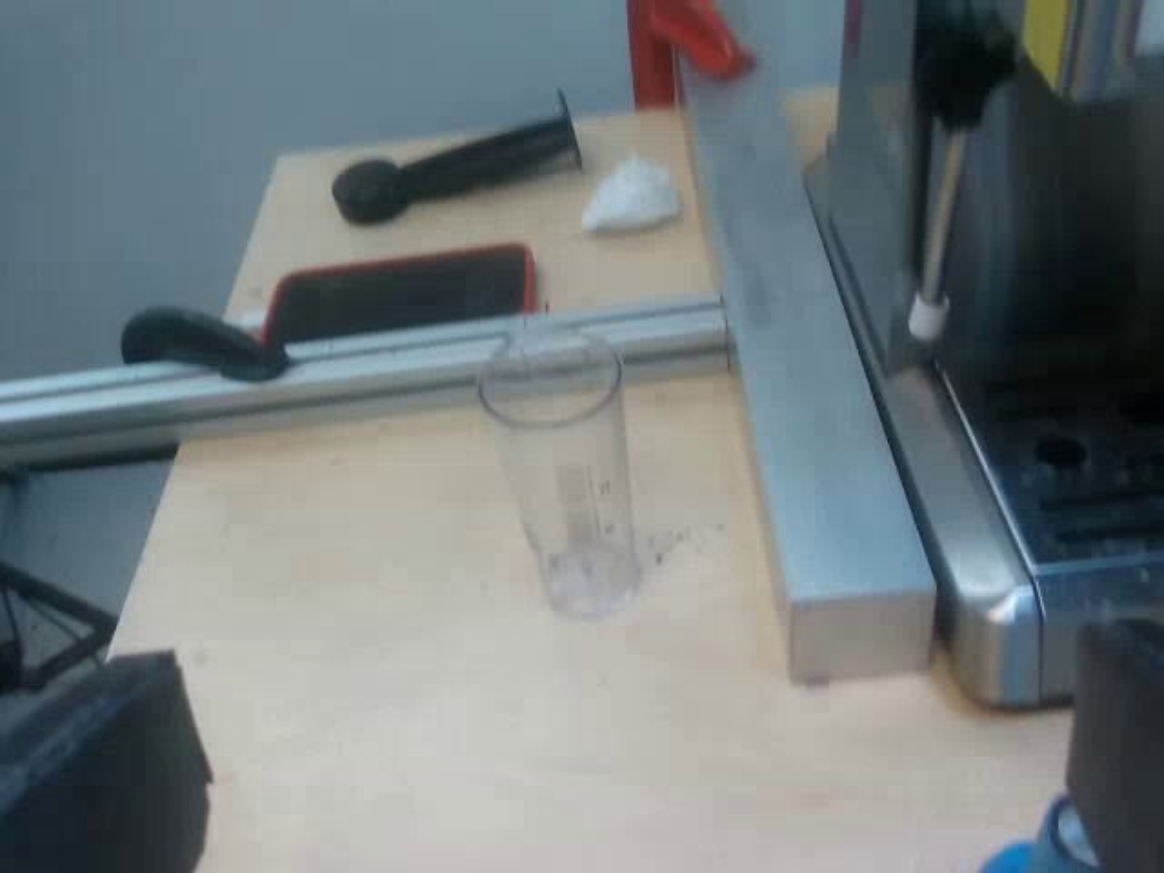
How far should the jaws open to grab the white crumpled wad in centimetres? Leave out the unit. 5.0
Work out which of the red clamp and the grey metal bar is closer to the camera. grey metal bar
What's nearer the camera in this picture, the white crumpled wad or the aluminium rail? aluminium rail
